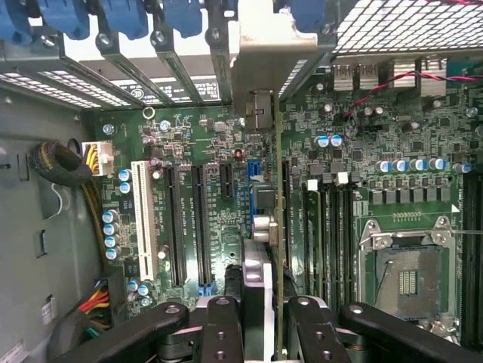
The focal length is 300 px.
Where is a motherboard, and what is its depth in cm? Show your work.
Position in the image: (373, 172)
Edges: (101, 183), (463, 211)
Span in the image = √((463 - 101)² + (211 - 183)²) = 363 px
Physical span ≈ 27.7 cm
Distance = focal length · physical span / span in the image = 300 · 27.7 / 363 = 22.9 cm
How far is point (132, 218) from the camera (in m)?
0.222
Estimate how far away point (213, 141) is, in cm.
21.9
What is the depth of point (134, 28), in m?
0.100
